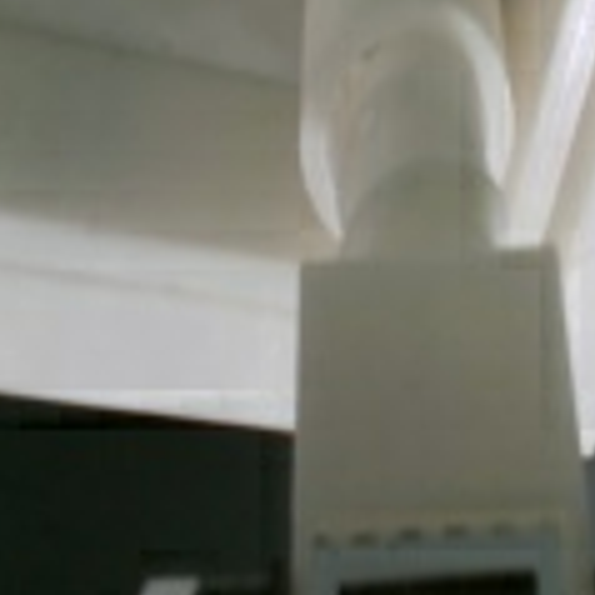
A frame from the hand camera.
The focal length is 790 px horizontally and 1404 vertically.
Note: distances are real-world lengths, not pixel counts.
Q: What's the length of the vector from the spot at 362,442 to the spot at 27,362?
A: 0.083 m
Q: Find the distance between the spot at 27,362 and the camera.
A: 0.141 m
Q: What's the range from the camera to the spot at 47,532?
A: 0.220 m
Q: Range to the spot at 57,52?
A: 0.139 m
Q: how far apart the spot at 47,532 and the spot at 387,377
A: 0.163 m
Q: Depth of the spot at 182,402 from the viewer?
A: 0.146 m
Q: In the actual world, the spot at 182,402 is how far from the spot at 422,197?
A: 0.072 m
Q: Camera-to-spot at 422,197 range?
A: 0.084 m
